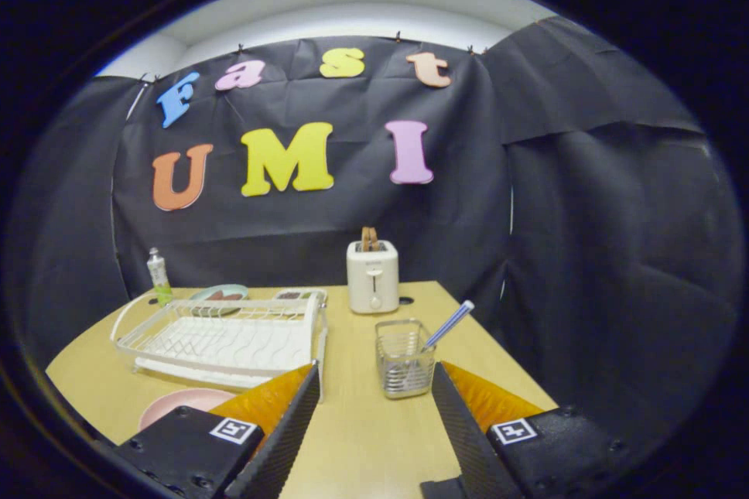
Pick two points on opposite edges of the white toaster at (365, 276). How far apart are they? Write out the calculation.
Actual size ≈ 11.7 cm
Opposite edges: (347, 277), (398, 276)
Size in pixels = √((398 − 347)² + (277 − 276)²) = 51 px
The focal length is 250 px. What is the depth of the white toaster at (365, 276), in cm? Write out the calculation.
Distance from the camera = focal length × actual size ÷ size in pixels = 250 × 11.7 ÷ 51 = 57.4 cm
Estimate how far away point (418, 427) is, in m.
0.243
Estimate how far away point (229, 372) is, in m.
0.264
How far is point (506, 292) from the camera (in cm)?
98.0
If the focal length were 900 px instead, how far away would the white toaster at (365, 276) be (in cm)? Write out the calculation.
Distance from the camera = focal length × actual size ÷ size in pixels = 900 × 11.7 ÷ 51 = 206.5 cm
